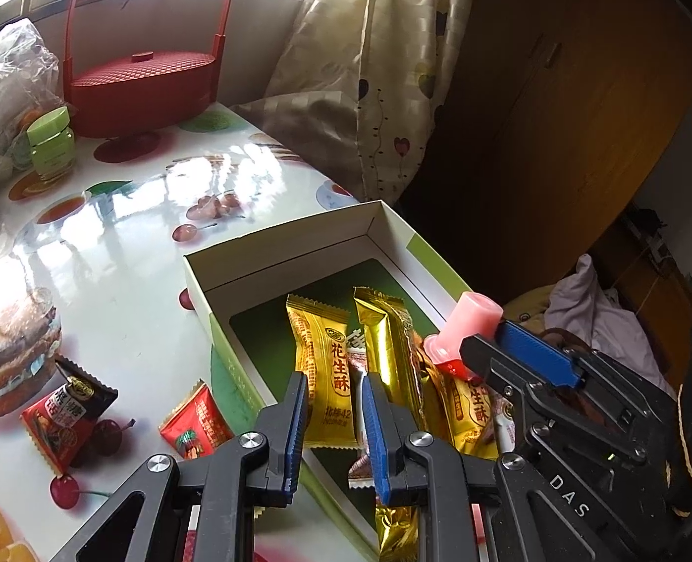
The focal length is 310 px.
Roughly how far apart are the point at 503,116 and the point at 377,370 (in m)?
0.797

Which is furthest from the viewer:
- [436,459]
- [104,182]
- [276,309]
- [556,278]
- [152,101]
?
[556,278]

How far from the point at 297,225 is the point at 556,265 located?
0.837 m

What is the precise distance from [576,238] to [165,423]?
91.9cm

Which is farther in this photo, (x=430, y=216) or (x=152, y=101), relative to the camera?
(x=430, y=216)

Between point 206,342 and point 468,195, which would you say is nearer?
point 206,342

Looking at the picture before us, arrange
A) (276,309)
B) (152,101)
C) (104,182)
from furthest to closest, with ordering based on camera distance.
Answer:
(152,101) → (104,182) → (276,309)

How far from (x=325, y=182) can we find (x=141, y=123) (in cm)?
23.5

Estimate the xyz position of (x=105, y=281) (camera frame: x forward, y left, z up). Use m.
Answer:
(0.148, 0.150, 0.003)

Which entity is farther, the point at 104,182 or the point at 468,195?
the point at 468,195

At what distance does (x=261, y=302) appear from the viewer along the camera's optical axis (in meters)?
0.173

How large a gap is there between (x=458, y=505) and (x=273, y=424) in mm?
57

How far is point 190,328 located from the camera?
151mm

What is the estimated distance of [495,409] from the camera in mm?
158

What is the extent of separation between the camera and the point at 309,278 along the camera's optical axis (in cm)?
19.6

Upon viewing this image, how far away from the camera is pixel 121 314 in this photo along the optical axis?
140 millimetres

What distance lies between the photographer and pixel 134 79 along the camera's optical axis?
0.216 meters

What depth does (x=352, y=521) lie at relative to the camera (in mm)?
85

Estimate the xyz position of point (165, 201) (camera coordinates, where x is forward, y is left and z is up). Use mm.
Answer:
(206, 142, 66)

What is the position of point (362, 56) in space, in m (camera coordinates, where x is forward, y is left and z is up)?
(0.453, -0.036, 0.420)

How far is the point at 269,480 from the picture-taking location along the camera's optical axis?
0.062 meters

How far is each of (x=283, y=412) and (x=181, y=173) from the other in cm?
23.9

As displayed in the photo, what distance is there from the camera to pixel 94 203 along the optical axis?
0.182 meters
